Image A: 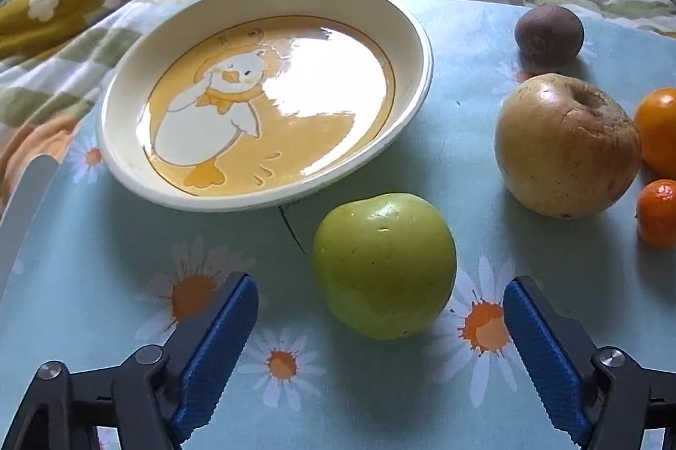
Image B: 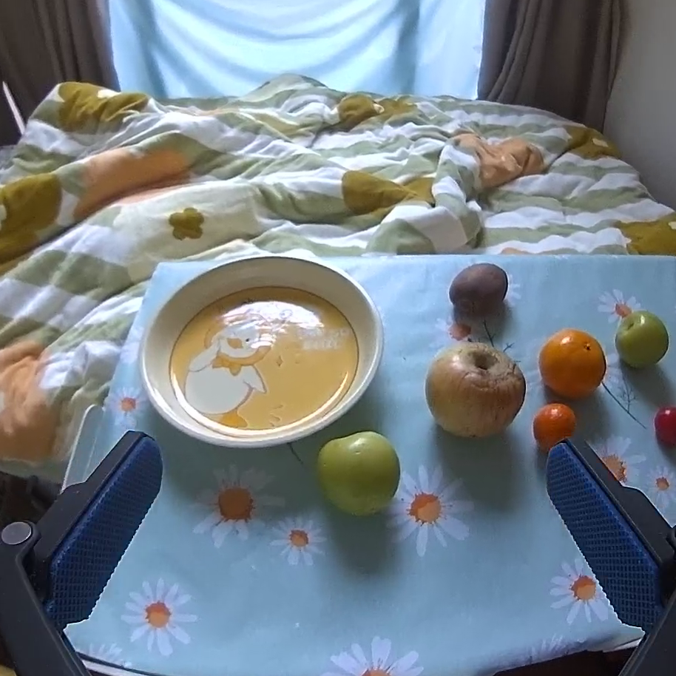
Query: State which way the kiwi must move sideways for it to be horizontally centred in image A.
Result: left
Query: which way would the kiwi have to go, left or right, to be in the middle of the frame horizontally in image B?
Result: left
